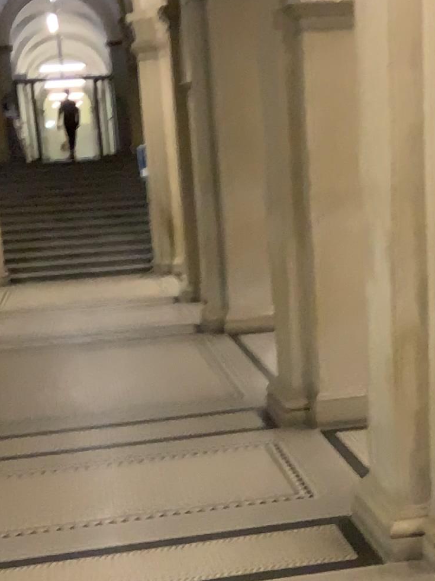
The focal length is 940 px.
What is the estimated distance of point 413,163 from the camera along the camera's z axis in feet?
15.4

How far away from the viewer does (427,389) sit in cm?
479

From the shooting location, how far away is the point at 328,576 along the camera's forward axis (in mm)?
4817

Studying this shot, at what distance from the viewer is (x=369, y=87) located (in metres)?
4.83

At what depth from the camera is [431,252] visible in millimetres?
4652
